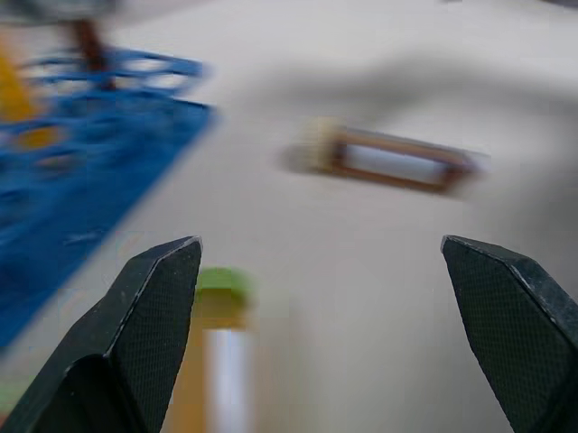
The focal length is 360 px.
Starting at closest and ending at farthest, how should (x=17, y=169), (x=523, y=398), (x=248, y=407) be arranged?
(x=523, y=398)
(x=248, y=407)
(x=17, y=169)

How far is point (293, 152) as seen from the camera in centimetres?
26.3

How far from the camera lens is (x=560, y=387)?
0.198ft

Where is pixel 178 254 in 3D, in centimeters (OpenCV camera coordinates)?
(-2.7, 0.9, 8.6)

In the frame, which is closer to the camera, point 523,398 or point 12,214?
point 523,398

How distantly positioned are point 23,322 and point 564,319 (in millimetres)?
220

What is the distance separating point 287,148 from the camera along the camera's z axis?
0.27 metres

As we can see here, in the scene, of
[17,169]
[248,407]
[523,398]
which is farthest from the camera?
[17,169]

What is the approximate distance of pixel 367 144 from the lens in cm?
26.3

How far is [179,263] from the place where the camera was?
0.09m

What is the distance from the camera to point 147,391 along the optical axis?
0.07 m

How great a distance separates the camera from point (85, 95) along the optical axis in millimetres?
275

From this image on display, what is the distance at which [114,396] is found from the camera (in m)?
0.06

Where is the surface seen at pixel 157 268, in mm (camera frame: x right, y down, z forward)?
(-28, 10, 73)

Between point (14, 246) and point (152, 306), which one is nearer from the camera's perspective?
point (152, 306)

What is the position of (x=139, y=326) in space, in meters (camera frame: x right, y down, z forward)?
(-0.028, 0.020, 0.064)

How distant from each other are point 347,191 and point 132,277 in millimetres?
180

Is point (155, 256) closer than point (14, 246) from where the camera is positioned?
Yes

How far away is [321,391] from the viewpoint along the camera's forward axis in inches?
5.93

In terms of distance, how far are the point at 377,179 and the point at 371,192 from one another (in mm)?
13

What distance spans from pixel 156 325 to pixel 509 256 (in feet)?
0.24

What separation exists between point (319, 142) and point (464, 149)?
10.4 cm

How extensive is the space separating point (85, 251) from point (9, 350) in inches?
2.41
